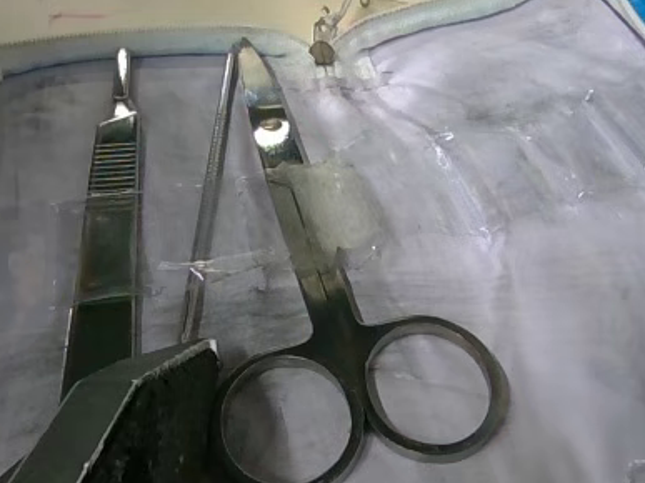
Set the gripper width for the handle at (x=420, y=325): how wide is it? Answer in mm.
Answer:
About 22 millimetres.
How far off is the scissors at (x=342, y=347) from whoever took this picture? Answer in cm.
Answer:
About 10.5 centimetres.
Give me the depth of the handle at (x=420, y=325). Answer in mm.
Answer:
About 108 millimetres.
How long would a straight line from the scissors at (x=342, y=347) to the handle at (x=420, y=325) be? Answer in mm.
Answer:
About 14 millimetres.
